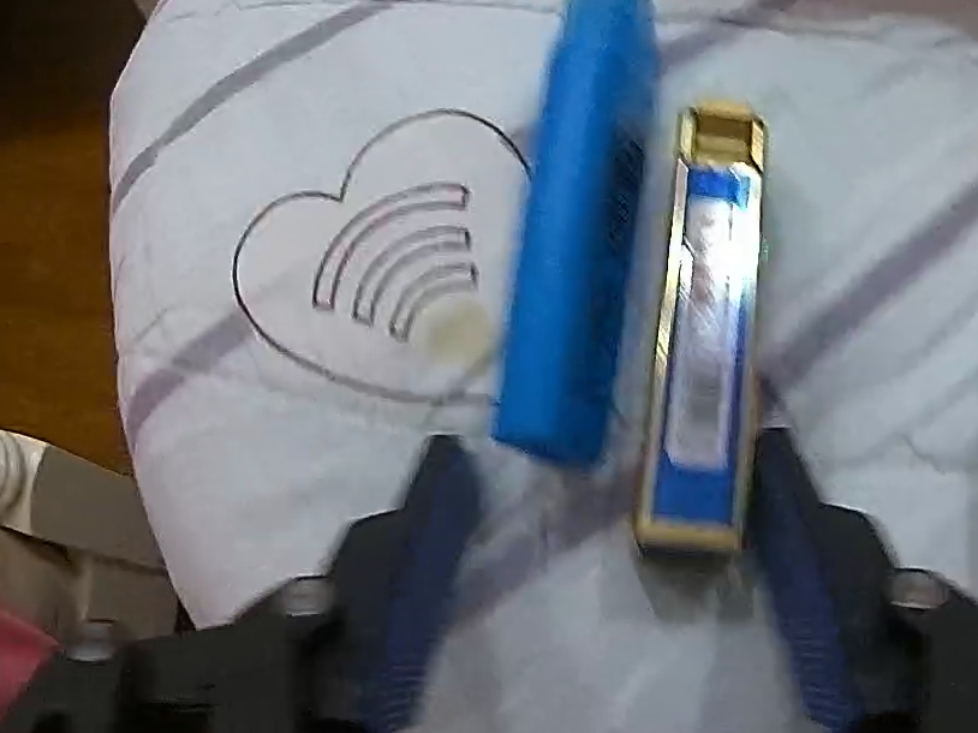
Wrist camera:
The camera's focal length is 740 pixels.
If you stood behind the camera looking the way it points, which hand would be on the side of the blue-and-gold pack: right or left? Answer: Right
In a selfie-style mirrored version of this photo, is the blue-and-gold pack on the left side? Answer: Yes
